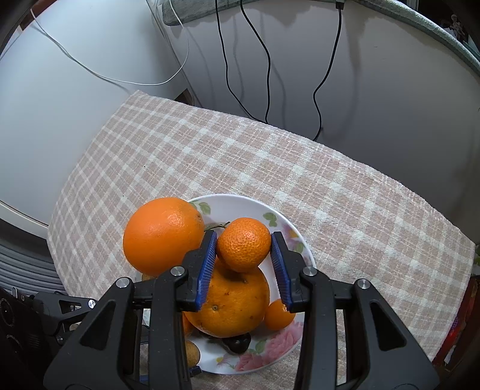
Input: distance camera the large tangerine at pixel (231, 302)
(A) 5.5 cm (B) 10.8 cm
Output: (B) 10.8 cm
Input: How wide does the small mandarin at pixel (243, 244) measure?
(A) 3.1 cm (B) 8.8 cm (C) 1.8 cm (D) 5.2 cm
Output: (A) 3.1 cm
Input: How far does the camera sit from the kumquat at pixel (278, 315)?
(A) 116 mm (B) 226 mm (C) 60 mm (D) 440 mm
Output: (A) 116 mm
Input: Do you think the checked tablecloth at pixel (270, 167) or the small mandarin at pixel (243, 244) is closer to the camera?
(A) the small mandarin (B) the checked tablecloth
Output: (A) the small mandarin
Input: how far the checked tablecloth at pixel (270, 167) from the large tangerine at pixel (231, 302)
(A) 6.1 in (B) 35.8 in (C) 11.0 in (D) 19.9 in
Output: (A) 6.1 in
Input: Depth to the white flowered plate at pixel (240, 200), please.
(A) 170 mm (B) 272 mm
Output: (A) 170 mm
